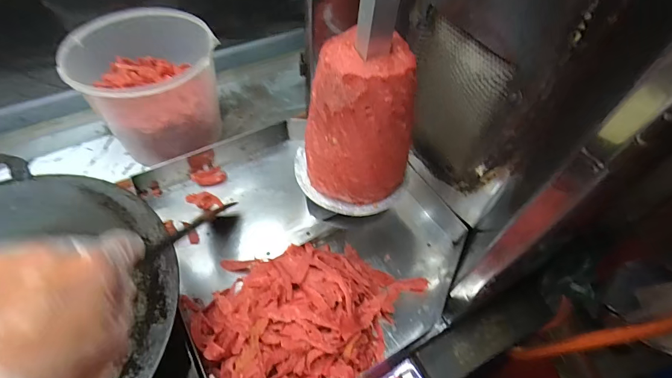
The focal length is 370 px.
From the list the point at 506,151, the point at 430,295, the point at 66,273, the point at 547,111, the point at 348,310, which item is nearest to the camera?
the point at 66,273

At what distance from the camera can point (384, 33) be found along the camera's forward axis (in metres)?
0.293

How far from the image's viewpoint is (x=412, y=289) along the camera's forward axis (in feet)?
1.676

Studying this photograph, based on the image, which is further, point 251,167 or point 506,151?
point 251,167

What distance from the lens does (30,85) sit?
82.1 cm

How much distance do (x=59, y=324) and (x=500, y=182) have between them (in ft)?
1.356

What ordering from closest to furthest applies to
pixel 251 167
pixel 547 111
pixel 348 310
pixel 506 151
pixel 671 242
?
pixel 547 111
pixel 506 151
pixel 348 310
pixel 251 167
pixel 671 242

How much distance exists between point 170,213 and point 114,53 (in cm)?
29.3

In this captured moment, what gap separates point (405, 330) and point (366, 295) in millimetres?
69

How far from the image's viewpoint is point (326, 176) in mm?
388

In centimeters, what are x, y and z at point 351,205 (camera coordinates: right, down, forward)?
(1.7, 1.8, 40.8)

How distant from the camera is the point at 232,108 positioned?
753 millimetres

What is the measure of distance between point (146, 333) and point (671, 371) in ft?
6.464

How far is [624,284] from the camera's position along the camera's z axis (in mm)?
1587

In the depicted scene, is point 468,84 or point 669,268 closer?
point 468,84

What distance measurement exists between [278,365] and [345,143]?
25.0 centimetres

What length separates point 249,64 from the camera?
83.2 centimetres

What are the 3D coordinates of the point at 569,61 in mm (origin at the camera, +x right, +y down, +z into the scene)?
(186, -102, 295)

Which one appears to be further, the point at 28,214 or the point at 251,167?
the point at 251,167

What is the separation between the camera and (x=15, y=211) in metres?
0.437

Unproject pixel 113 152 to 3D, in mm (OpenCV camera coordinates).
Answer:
(-407, -66, 674)

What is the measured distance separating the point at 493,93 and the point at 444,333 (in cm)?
30.3

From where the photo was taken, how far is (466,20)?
1.229 feet
